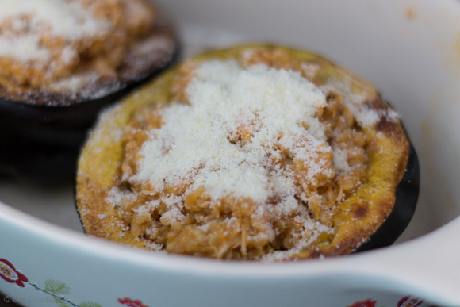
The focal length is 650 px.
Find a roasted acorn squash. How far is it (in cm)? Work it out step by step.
Position in the image: (228, 214)
Opposite edges: (78, 174), (416, 162)
Span in the image = √((416 - 78)² + (174 - 162)²) = 338 px
Real span ≈ 12.0 cm
Depth = focal length × real span / span in the image = 650 × 12.0 / 338 = 23.1 cm
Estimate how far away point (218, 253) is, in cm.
20.9
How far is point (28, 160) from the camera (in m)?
0.288
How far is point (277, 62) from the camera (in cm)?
26.5
